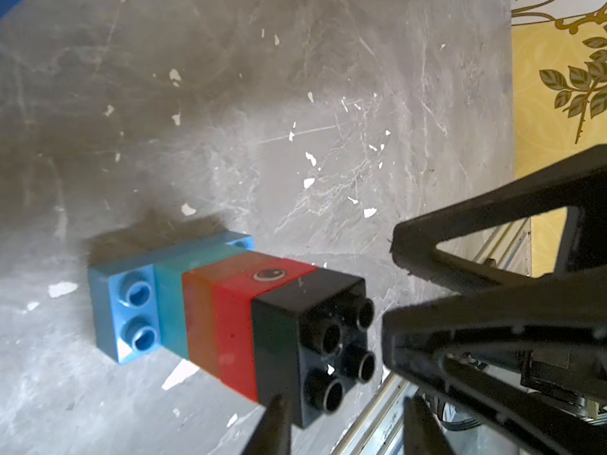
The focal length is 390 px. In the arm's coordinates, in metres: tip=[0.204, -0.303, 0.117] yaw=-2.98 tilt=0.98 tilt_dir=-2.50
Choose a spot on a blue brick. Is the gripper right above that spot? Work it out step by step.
Blue brick: at (127, 305)
Where the gripper would land: (244, 370)
Error right in the image ≈ -0.010 m
Error up in the image ≈ 0.012 m
Image right, in the arm's axes = (cos(yaw), sin(yaw)) = (cos(-2.98), sin(-2.98)) = (-0.987, -0.161)
Image up, in the arm's axes = (-sin(yaw), cos(yaw)) = (0.161, -0.987)
Move = error right × image right + error up × image up = -0.010 × (-0.987, -0.161) + 0.012 × (0.161, -0.987) = (0.012, -0.010) m
Goal = tip + move = (0.204, -0.303) + (0.012, -0.010) = (0.216, -0.313) m
Distance to move = √(0.012² + (-0.010)²) = 0.016 m
Lined up (within 0.02 m)? 0.016 < 0.02, so yes
